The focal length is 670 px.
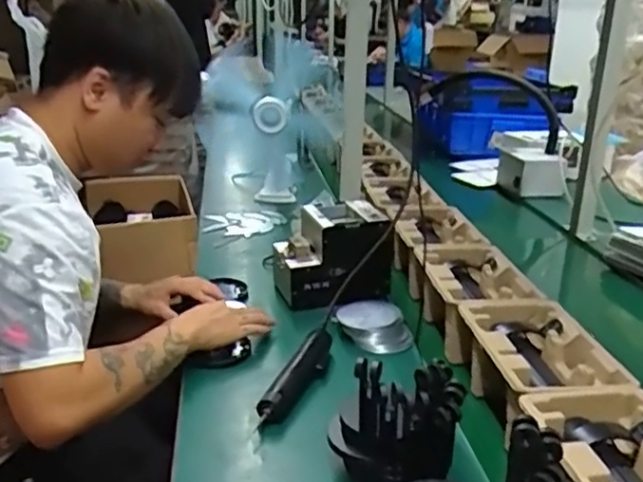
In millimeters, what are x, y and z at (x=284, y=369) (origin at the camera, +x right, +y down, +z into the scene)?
(-49, 171, 886)

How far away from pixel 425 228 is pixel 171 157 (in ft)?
3.640

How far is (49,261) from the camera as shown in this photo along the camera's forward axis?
784 millimetres

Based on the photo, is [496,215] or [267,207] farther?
[496,215]

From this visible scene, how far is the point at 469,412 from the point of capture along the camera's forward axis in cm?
91.5

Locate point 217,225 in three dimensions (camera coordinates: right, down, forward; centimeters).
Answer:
(-23.3, -3.5, 150.1)

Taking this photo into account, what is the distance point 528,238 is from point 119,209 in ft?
3.456

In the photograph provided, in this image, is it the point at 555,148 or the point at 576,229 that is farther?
the point at 555,148

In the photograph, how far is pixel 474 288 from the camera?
3.442 feet

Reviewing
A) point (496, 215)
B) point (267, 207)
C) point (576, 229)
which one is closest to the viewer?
point (576, 229)

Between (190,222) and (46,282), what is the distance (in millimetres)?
646

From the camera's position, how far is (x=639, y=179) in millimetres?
1858

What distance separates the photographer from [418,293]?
1123mm

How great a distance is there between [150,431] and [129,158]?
0.398 meters

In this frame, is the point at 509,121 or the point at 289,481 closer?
the point at 289,481

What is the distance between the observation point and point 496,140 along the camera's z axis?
210.8 centimetres

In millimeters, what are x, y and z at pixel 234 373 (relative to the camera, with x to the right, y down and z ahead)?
(-122, 185, 933)

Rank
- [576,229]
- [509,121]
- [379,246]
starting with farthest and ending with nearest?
1. [509,121]
2. [576,229]
3. [379,246]

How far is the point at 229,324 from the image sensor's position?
0.977 m

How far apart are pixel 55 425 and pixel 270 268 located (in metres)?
0.576

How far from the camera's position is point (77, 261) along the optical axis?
0.814 meters

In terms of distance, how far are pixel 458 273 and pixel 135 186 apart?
927 millimetres

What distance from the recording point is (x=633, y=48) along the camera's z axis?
248.8 cm
